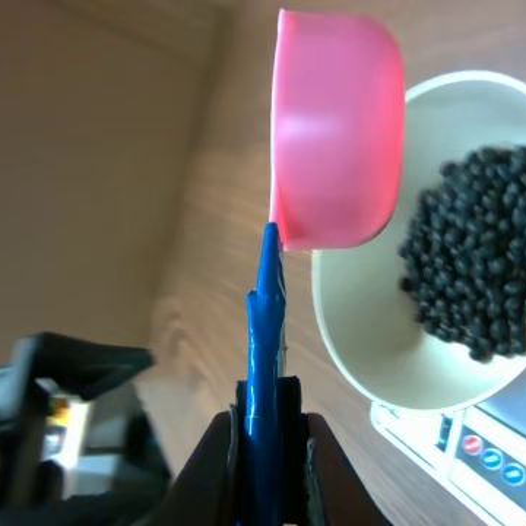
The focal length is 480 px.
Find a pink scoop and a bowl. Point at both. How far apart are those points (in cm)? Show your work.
Pink scoop: pixel (338, 88), depth ≈ 12.4 cm
Bowl: pixel (474, 108), depth ≈ 24.1 cm
Offset in the image plane ≈ 9.2 cm
Depth offset = 24.1 − 12.4 = 11.7 cm
Straight-line distance = √(offset in the image plane² + depth offset²) = √(9.2² + 11.7²) = 14.9 cm
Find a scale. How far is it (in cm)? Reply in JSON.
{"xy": [516, 452], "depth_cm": 25.5}
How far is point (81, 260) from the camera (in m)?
0.926
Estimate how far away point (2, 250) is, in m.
0.874
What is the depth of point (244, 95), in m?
0.747
